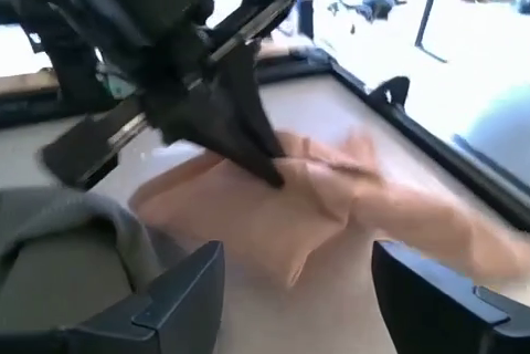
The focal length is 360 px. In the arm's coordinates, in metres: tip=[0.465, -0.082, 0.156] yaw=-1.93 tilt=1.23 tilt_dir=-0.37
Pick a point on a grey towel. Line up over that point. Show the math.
Grey towel: pixel (36, 254)
Going straight down, the gripper lands: below the image
Offset right in the image ≈ -0.141 m
Offset up in the image ≈ 0.062 m
Image right, in the arm's axes = (cos(yaw), sin(yaw)) = (cos(-1.93), sin(-1.93)) = (-0.352, -0.936)
Image up, in the arm's axes = (-sin(yaw), cos(yaw)) = (0.936, -0.352)
Move = offset right × image right + offset up × image up = -0.141 × (-0.352, -0.936) + 0.062 × (0.936, -0.352) = (0.108, 0.110) m
Target = tip + move = (0.465, -0.082) + (0.108, 0.110) = (0.573, 0.028) m
Length of the move = √(0.108² + 0.110²) = 0.154 m
Already lined up (within 0.02 m)? 0.154 ≥ 0.02, so no
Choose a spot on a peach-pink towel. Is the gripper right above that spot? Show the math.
Peach-pink towel: pixel (207, 202)
Going straight down, the gripper lands: below the image
Offset right in the image ≈ -0.048 m
Offset up in the image ≈ 0.099 m
Image right, in the arm's axes = (cos(yaw), sin(yaw)) = (cos(-1.93), sin(-1.93)) = (-0.352, -0.936)
Image up, in the arm's axes = (-sin(yaw), cos(yaw)) = (0.936, -0.352)
Move = offset right × image right + offset up × image up = -0.048 × (-0.352, -0.936) + 0.099 × (0.936, -0.352) = (0.110, 0.010) m
Target = tip + move = (0.465, -0.082) + (0.110, 0.010) = (0.575, -0.072) m
Length of the move = √(0.110² + 0.010²) = 0.110 m
Lined up (within 0.02 m)? 0.110 ≥ 0.02, so no
